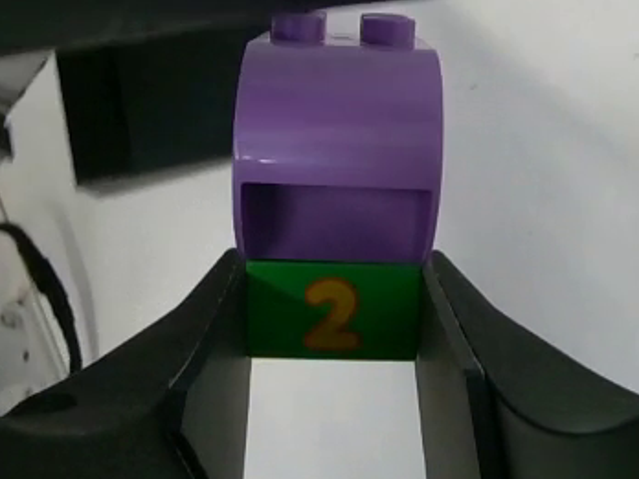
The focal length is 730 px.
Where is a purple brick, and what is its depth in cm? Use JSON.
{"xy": [340, 114], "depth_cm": 11.1}
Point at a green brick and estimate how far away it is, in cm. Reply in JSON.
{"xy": [311, 311], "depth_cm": 13.2}
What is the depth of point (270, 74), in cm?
11.4
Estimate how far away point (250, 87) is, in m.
0.113
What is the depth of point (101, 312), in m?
0.437
